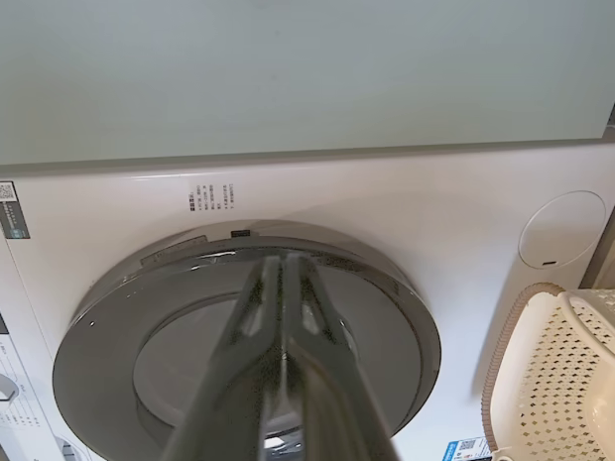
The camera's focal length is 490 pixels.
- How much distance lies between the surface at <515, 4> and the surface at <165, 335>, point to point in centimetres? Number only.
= 49.6
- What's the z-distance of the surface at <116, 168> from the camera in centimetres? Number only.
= 44.9
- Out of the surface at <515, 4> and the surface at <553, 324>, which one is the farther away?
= surface at <553, 324>
